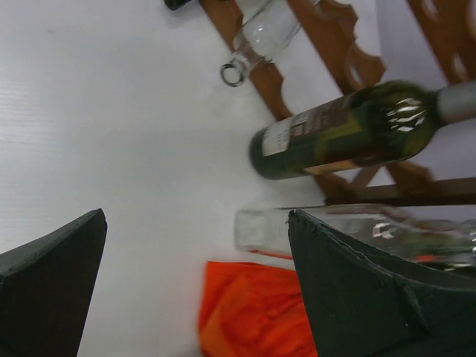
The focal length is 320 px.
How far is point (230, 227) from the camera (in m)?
0.409
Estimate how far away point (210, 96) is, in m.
0.417
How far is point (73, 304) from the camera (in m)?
0.110
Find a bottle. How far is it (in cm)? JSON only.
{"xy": [372, 128], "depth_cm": 27.6}
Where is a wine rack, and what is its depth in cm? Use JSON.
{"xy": [471, 56], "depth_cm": 25.5}
